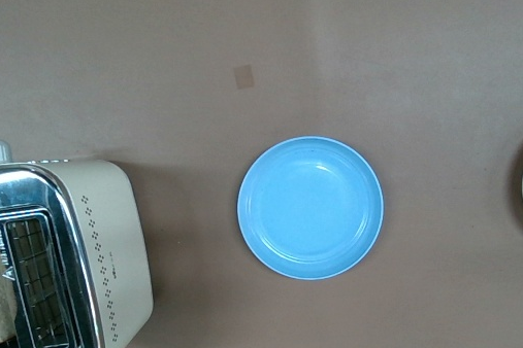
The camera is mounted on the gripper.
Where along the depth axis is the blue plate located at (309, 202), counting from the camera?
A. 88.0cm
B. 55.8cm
B.
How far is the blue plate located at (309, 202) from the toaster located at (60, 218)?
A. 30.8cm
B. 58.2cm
A.
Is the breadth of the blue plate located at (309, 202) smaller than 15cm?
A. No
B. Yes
A.
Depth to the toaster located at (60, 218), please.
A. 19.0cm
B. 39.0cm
B.
